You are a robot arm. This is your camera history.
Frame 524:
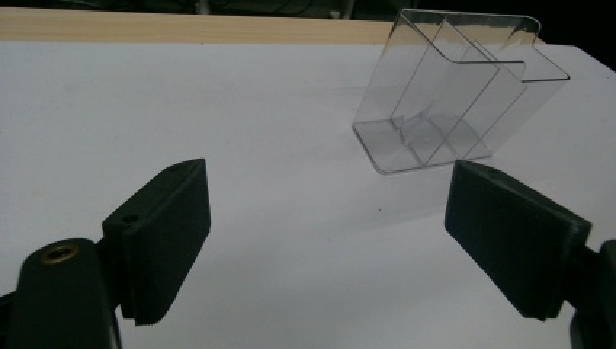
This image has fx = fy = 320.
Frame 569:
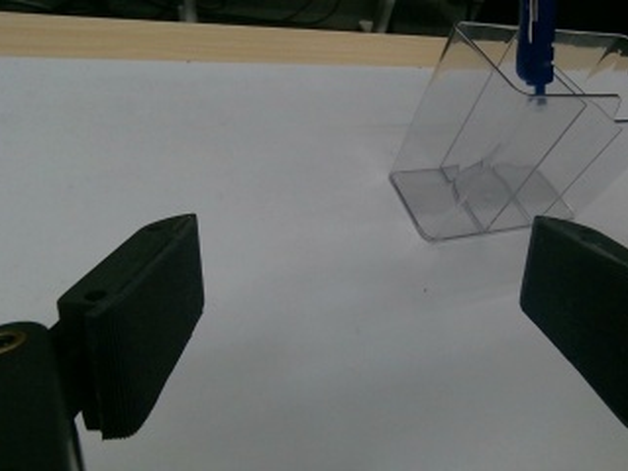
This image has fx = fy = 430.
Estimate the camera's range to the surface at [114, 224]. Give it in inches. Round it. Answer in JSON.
{"value_in": 9}
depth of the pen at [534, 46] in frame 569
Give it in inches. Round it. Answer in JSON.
{"value_in": 8}
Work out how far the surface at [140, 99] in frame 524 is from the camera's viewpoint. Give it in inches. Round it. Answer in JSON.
{"value_in": 10}
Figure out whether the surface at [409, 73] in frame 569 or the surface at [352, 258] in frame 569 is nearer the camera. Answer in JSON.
{"value": "surface at [352, 258] in frame 569"}
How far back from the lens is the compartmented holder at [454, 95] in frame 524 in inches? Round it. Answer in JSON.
{"value_in": 8}
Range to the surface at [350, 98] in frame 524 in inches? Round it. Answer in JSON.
{"value_in": 12}
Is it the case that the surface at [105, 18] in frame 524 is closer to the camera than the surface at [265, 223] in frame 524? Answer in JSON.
{"value": false}
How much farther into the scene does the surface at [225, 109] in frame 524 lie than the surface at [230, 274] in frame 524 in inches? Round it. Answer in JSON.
{"value_in": 3}
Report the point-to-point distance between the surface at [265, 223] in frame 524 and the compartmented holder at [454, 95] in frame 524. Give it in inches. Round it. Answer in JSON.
{"value_in": 6}
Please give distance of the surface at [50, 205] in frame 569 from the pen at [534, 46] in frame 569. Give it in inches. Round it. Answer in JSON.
{"value_in": 10}
